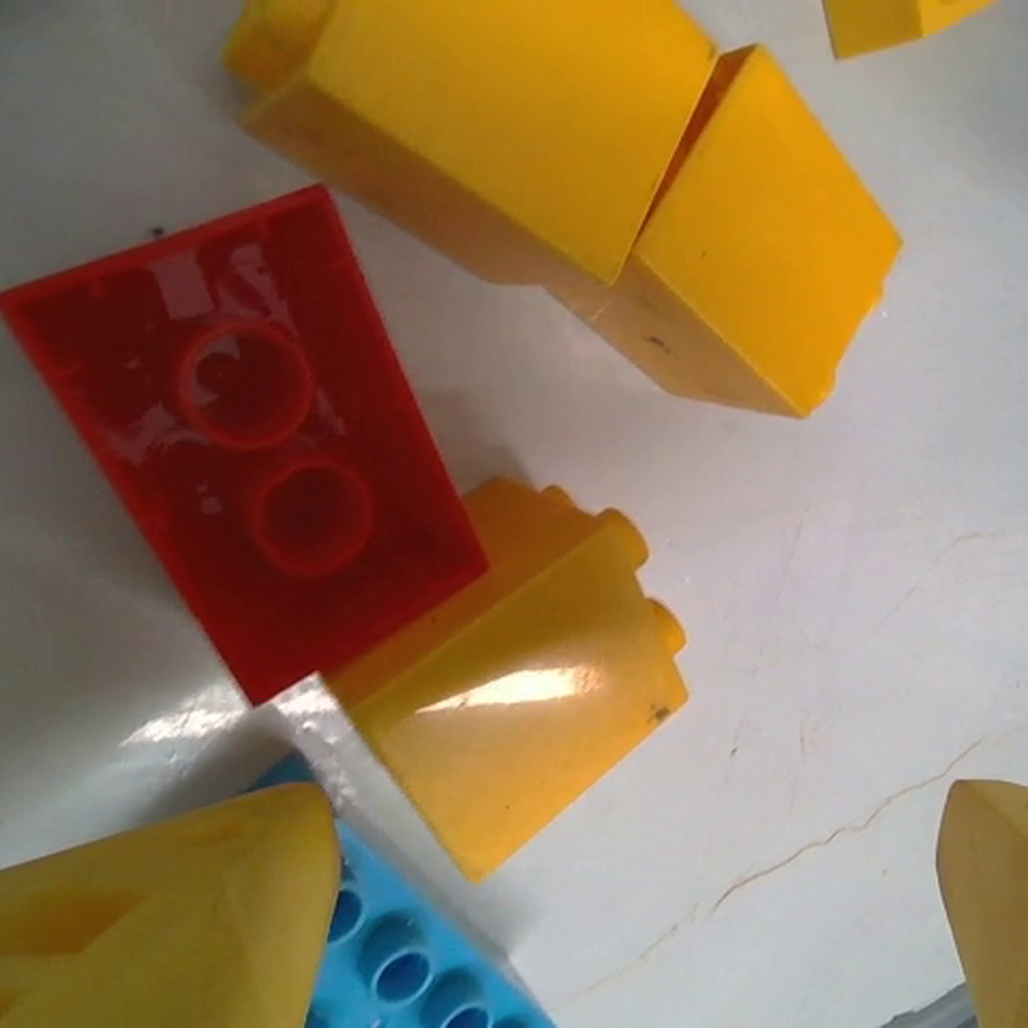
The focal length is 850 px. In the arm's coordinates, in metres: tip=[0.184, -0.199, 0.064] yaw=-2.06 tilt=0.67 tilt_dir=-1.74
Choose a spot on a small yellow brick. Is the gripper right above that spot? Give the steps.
Small yellow brick: pixel (525, 697)
Spot straight below the gripper: (552, 759)
Error right in the picture ≈ -0.003 m
Error up in the picture ≈ 0.010 m
Picture right, in the arm's axes = (cos(yaw), sin(yaw)) = (cos(-2.06), sin(-2.06)) = (-0.470, -0.883)
Picture up, in the arm's axes = (-sin(yaw), cos(yaw)) = (0.883, -0.470)
Move = error right × picture right + error up × picture up = -0.003 × (-0.470, -0.883) + 0.010 × (0.883, -0.470) = (0.010, -0.002) m
Target = tip + move = (0.184, -0.199) + (0.010, -0.002) = (0.194, -0.201) m
Length of the move = √(0.010² + (-0.002)²) = 0.010 m
Lined up (within 0.02 m)? 0.010 < 0.02, so yes
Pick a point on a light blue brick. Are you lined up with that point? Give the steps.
Light blue brick: pixel (397, 964)
Spot straight below the gripper: (552, 759)
Error right in the picture ≈ -0.018 m
Error up in the picture ≈ -0.031 m
Picture right, in the arm's axes = (cos(yaw), sin(yaw)) = (cos(-2.06), sin(-2.06)) = (-0.470, -0.883)
Picture up, in the arm's axes = (-sin(yaw), cos(yaw)) = (0.883, -0.470)
Move = error right × picture right + error up × picture up = -0.018 × (-0.470, -0.883) + (-0.031) × (0.883, -0.470) = (-0.019, 0.030) m
Target = tip + move = (0.184, -0.199) + (-0.019, 0.030) = (0.165, -0.169) m
Length of the move = √((-0.019)² + 0.030²) = 0.036 m
Lined up (within 0.02 m)? 0.036 ≥ 0.02, so no
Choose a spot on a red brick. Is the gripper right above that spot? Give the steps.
Red brick: pixel (236, 440)
Spot straight below the gripper: (552, 759)
Error right in the picture ≈ -0.031 m
Error up in the picture ≈ 0.043 m
Picture right, in the arm's axes = (cos(yaw), sin(yaw)) = (cos(-2.06), sin(-2.06)) = (-0.470, -0.883)
Picture up, in the arm's axes = (-sin(yaw), cos(yaw)) = (0.883, -0.470)
Move = error right × picture right + error up × picture up = -0.031 × (-0.470, -0.883) + 0.043 × (0.883, -0.470) = (0.053, 0.007) m
Target = tip + move = (0.184, -0.199) + (0.053, 0.007) = (0.237, -0.192) m
Length of the move = √(0.053² + 0.007²) = 0.053 m
Lined up (within 0.02 m)? 0.053 ≥ 0.02, so no
